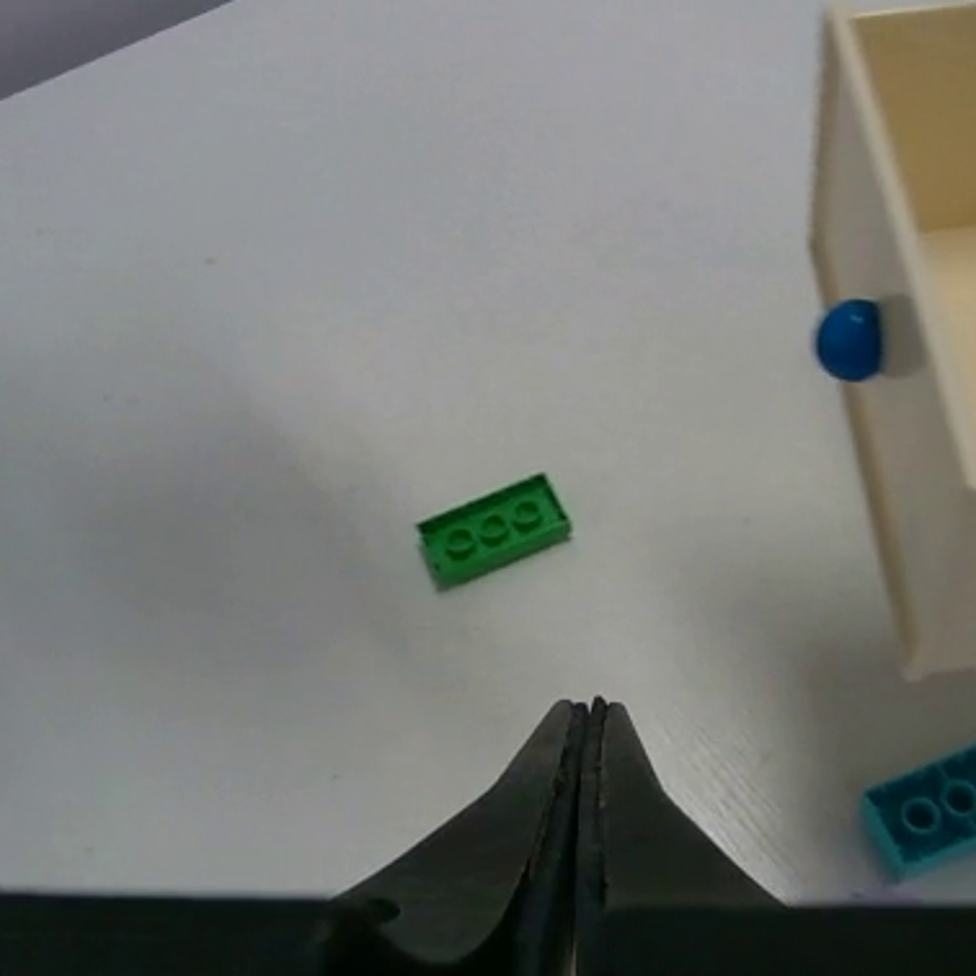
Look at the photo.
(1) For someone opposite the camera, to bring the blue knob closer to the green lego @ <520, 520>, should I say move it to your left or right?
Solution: right
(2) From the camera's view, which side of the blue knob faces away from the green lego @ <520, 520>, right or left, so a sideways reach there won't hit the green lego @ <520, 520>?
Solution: right
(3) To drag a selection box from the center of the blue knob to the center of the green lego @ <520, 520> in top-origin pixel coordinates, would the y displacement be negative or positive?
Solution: positive
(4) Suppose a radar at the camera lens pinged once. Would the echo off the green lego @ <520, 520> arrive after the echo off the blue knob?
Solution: yes
